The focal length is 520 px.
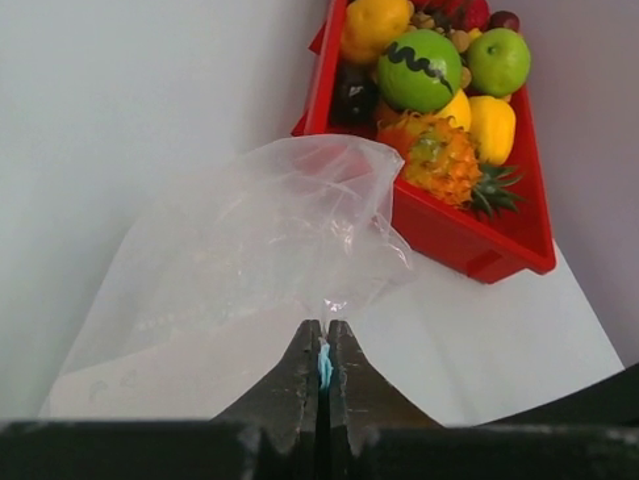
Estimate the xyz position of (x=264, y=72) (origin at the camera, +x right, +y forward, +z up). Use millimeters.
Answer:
(-57, 543, 172)

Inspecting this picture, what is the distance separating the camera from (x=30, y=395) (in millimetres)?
284

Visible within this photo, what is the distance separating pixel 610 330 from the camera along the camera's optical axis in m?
0.692

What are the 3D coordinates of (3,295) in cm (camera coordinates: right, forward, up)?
(-18.7, 30.4, -3.3)

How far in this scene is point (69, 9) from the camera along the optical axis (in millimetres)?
443

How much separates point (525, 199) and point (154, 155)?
39.5cm

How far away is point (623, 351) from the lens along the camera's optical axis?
0.681 meters

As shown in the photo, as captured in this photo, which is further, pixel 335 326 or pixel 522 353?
pixel 522 353

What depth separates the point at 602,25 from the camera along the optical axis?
2.174 feet

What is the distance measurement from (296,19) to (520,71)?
0.904 feet

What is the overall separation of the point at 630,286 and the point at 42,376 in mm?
682

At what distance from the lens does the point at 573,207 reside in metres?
0.716

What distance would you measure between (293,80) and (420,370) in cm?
32.8

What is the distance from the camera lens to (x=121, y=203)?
379 mm

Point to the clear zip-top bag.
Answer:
[250, 236]

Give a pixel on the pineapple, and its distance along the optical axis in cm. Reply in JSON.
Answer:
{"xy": [443, 159], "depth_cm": 46.2}

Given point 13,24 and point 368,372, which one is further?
point 13,24

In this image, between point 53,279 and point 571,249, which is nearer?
point 53,279

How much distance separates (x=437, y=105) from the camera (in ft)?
1.643
